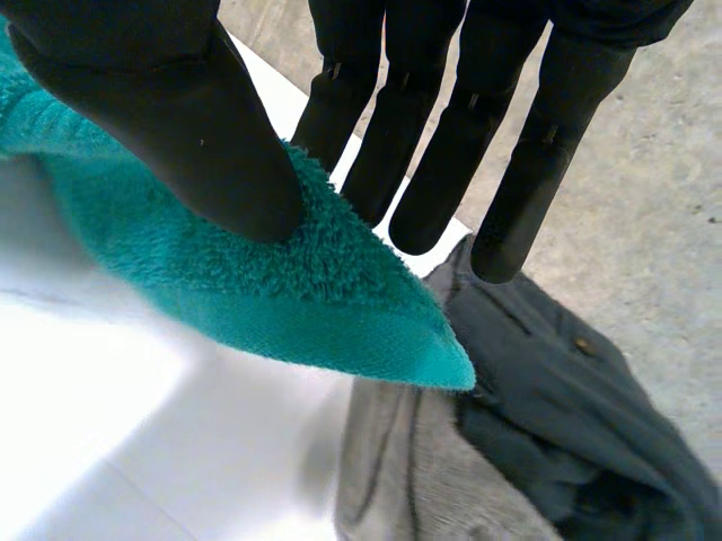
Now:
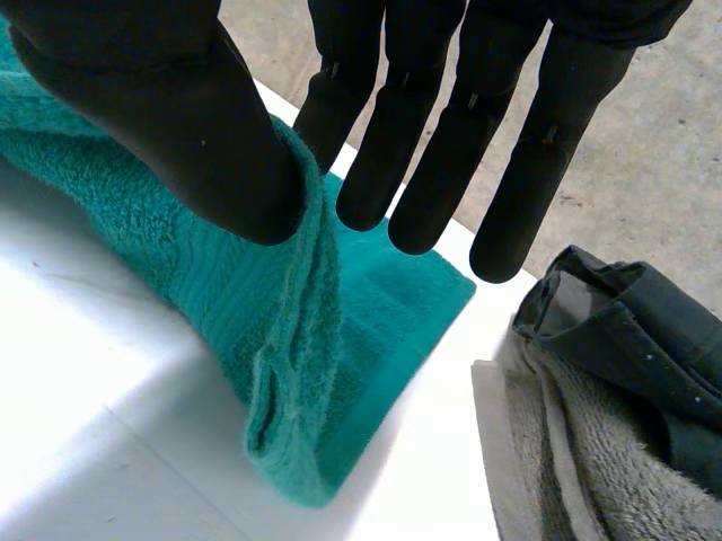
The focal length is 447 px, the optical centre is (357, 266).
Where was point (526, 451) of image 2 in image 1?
[381, 414]
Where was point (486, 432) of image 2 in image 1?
[355, 397]
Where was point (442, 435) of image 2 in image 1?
[313, 401]
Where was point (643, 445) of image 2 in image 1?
[454, 419]
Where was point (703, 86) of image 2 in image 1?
[642, 64]
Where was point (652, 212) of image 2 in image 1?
[585, 182]
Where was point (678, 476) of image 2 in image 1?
[465, 444]
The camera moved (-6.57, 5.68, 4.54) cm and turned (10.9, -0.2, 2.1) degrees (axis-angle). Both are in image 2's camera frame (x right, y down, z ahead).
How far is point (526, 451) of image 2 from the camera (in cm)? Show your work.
Same point in image 1: (381, 414)
Lens distortion: small
Without the rotation = (381, 414) rotated by (-10.9, 0.2, -2.1) degrees = (392, 515)
Shift in x = 392 - 526 = -134 px
Pixels from centre = 392 - 357 = 35 px
Depth = (focal length × move right - pixels from centre × move ahead) / shift = (447 × (-6.57) - 35 × 4.54) / (-134) = (-2936.79 - 158.9) / (-134) = -3095.69 / (-134) = 23.1 cm
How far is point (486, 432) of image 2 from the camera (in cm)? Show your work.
Same point in image 1: (355, 397)
Lens distortion: small
Without the rotation = (355, 397) rotated by (-10.9, 0.2, -2.1) degrees = (363, 496)
Shift in x = 363 - 486 = -123 px
Pixels from centre = 363 - 357 = 6 px
Depth = (focal length × move right - pixels from centre × move ahead) / shift = (447 × (-6.57) - 6 × 4.54) / (-123) = (-2936.79 - 27.24) / (-123) = -2964.03 / (-123) = 24.1 cm
